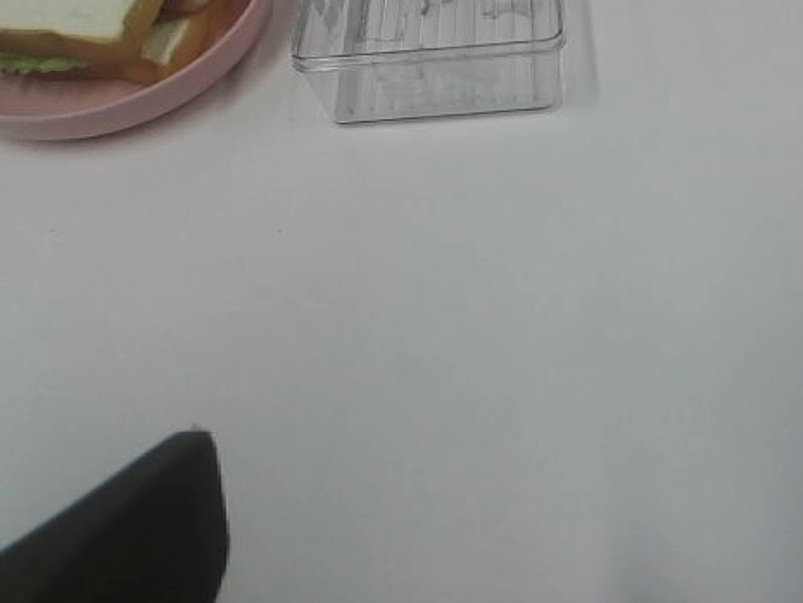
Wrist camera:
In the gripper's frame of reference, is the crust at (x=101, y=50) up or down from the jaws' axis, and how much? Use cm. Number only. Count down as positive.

-1.1

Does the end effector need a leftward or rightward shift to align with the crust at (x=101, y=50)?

left

